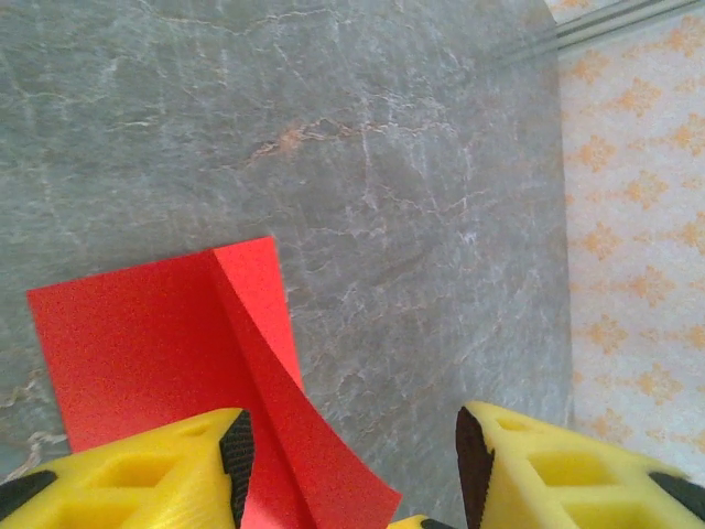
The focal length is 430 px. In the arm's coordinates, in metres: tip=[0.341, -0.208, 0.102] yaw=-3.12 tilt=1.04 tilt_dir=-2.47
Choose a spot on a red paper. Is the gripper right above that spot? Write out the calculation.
Red paper: at (158, 344)
Where the gripper would land: (149, 385)
Offset right in the image: about 0.002 m
Offset up in the image: about 0.014 m
Image right, in the arm's axes = (cos(yaw), sin(yaw)) = (cos(-3.12), sin(-3.12)) = (-1.000, -0.022)
Image up, in the arm's axes = (-sin(yaw), cos(yaw)) = (0.022, -1.000)
Move = offset right * image right + offset up * image up = 0.002 * (-1.000, -0.022) + 0.014 * (0.022, -1.000) = (-0.002, -0.014) m
Goal = tip + move = (0.341, -0.208) + (-0.002, -0.014) = (0.339, -0.222) m
Length of the move = sqrt((-0.002)^2 + (-0.014)^2) = 0.014 m
Lined up (within 0.02 m)? 0.014 < 0.02, so yes
